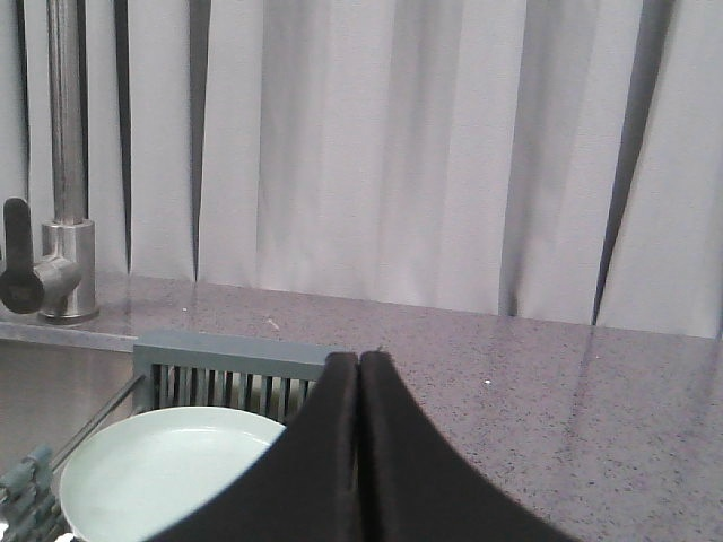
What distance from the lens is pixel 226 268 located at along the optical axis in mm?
679

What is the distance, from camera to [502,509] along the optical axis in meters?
0.06

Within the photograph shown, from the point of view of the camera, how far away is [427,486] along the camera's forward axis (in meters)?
0.07

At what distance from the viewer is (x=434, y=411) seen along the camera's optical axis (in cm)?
46.1

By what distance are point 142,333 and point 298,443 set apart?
1.605 feet

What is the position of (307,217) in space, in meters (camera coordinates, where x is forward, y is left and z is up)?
(0.671, 0.068, 0.046)

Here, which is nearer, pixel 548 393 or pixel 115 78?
pixel 548 393

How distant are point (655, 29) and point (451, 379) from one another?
0.45 meters

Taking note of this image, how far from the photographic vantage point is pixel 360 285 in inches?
27.06

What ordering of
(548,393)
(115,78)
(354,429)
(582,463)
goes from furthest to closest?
1. (115,78)
2. (548,393)
3. (582,463)
4. (354,429)

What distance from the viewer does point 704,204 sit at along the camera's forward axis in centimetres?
63.6

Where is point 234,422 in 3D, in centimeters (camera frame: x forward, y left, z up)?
(43.5, 10.1, -13.1)

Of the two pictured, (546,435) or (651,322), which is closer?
(546,435)

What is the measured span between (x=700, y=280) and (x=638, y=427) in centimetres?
27.4

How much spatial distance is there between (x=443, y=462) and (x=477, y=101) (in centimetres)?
60.2

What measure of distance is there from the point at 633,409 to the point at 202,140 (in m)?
0.52

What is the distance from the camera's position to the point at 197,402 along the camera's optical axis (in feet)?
1.56

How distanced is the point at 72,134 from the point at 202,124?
171mm

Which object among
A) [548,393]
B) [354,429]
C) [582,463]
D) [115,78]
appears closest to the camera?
[354,429]

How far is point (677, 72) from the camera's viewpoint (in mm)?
604

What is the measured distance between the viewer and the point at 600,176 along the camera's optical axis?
25.47 inches

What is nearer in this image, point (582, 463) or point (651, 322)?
point (582, 463)

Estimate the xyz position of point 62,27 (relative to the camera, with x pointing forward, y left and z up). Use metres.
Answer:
(0.466, 0.252, 0.190)
